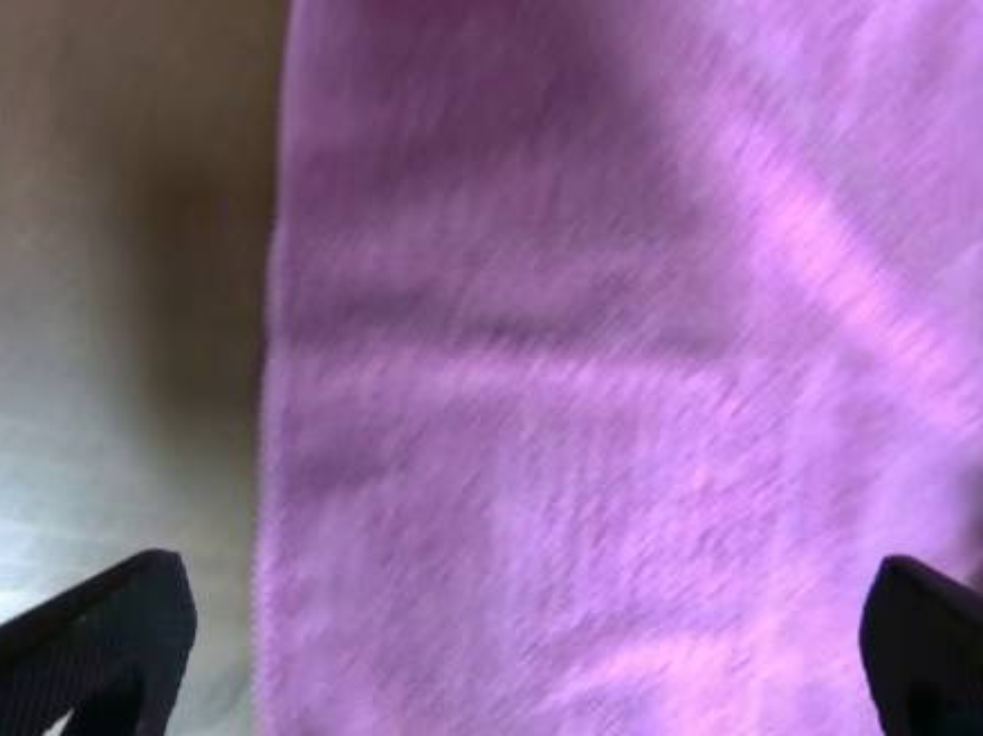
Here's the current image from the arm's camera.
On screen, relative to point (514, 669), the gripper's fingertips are higher.
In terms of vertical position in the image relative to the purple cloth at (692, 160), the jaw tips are further down.
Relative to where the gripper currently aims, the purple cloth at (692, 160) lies 1.9in to the right and 1.0in up.
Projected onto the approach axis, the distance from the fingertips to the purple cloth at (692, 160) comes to 5.5in.
